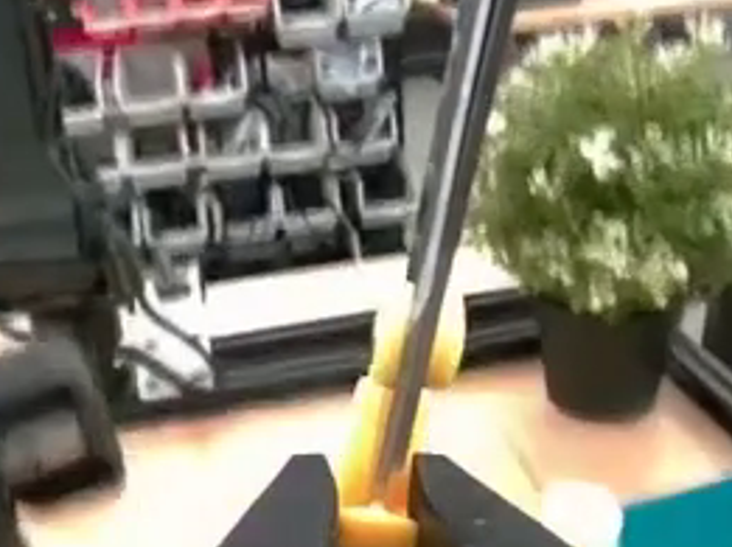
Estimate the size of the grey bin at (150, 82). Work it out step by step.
Real size ≈ 18.2 cm
Edge pixels: (148, 46), (148, 124)
Apparent size = 124 − 46 = 78 px
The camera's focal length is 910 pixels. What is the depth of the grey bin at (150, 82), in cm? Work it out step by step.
Distance = focal length × real size ÷ apparent size = 910 × 18.2 ÷ 78 = 212.3 cm
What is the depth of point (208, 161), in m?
2.138
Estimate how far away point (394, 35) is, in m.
2.055
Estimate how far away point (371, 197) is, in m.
2.235
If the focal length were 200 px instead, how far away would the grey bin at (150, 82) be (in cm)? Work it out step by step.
Distance = focal length × real size ÷ apparent size = 200 × 18.2 ÷ 78 = 46.7 cm
